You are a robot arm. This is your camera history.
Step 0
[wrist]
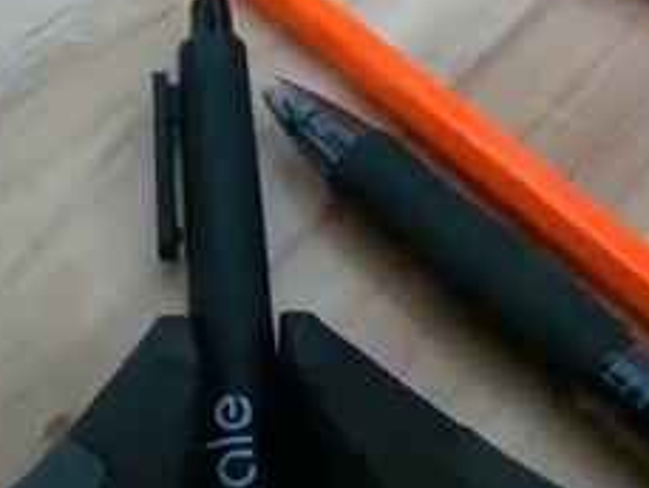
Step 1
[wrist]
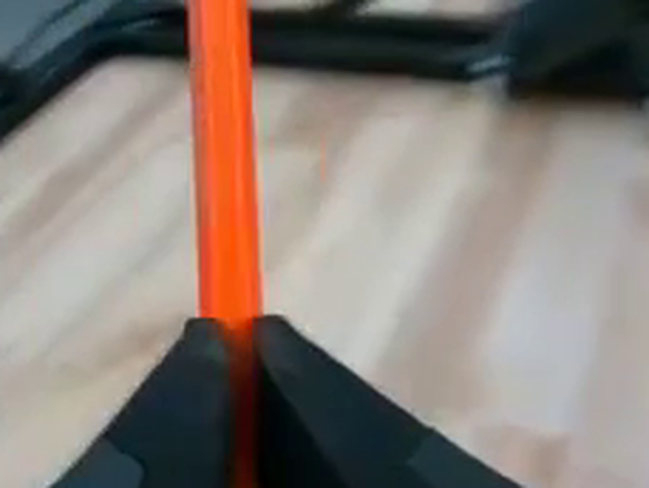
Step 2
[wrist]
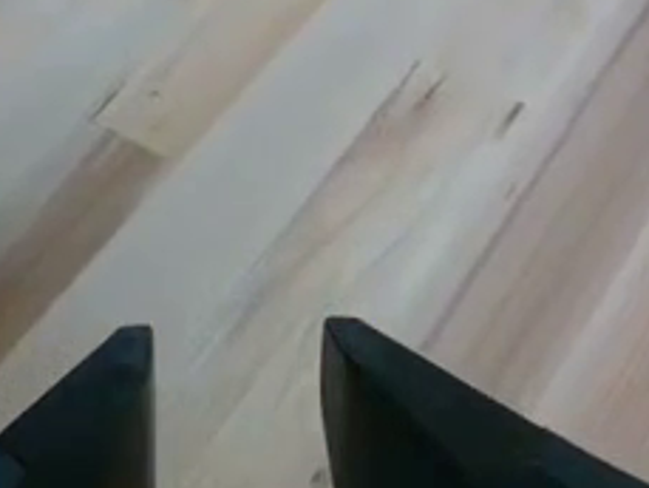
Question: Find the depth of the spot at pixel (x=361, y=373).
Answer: roughly 3.6 inches

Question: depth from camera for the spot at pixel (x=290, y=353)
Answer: roughly 10.5 inches

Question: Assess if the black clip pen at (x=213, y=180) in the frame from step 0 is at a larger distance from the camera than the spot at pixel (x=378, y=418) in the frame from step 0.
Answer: yes

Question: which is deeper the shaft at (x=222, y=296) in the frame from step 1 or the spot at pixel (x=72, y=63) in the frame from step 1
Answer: the spot at pixel (x=72, y=63) in the frame from step 1

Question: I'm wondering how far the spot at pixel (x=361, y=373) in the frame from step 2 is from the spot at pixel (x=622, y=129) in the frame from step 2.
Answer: roughly 9.3 inches

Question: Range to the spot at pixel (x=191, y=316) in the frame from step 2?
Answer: roughly 10.8 inches

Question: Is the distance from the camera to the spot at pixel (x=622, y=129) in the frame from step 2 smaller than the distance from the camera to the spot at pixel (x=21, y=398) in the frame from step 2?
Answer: no

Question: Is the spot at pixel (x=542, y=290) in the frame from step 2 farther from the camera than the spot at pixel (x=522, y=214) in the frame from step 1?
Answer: no

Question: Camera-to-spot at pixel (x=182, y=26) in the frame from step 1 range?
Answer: roughly 29.3 inches

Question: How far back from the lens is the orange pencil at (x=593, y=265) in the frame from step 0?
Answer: roughly 4.6 inches

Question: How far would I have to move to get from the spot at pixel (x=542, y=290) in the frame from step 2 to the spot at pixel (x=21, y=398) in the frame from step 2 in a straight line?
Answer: roughly 6.0 inches

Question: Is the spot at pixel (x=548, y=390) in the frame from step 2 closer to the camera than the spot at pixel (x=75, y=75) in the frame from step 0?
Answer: no

